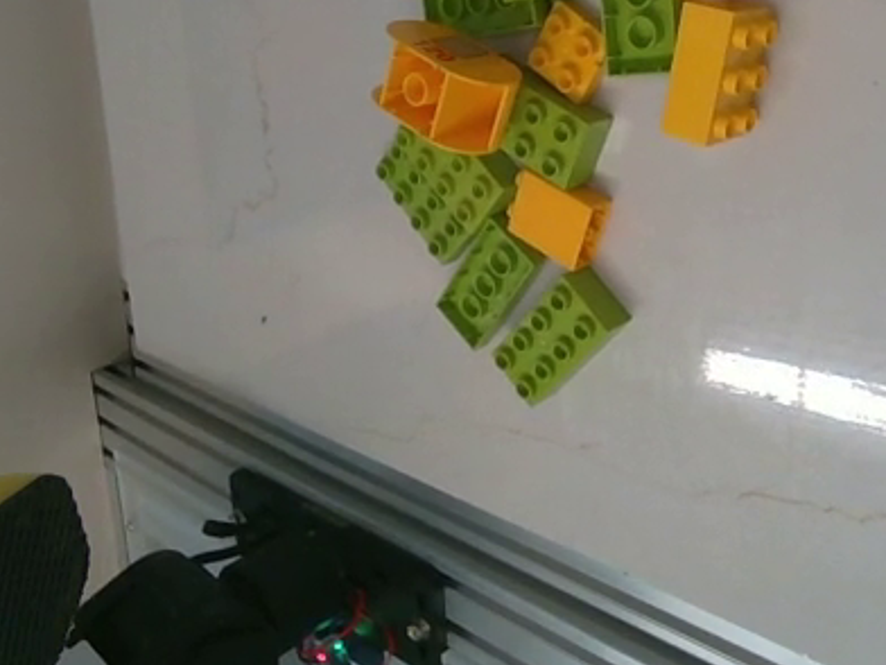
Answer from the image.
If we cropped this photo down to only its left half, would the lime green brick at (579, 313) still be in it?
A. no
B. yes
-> A
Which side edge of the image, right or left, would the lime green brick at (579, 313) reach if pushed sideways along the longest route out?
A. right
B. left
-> B
